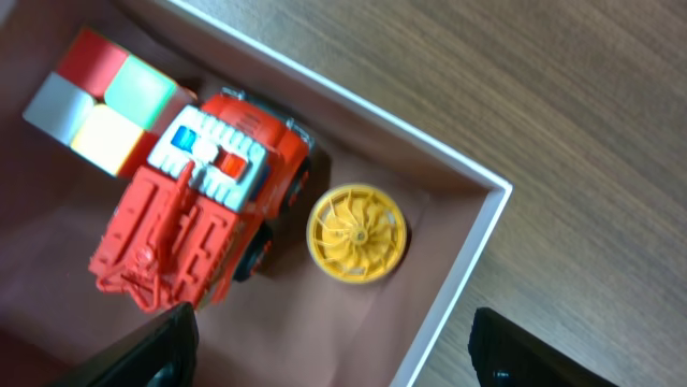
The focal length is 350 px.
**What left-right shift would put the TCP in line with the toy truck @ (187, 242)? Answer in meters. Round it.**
0.06 m to the left

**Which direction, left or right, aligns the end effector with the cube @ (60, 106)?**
left

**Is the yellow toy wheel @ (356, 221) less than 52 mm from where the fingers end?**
no

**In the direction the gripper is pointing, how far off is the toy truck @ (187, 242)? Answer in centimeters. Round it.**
4 cm

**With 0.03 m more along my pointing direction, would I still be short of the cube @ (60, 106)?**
yes

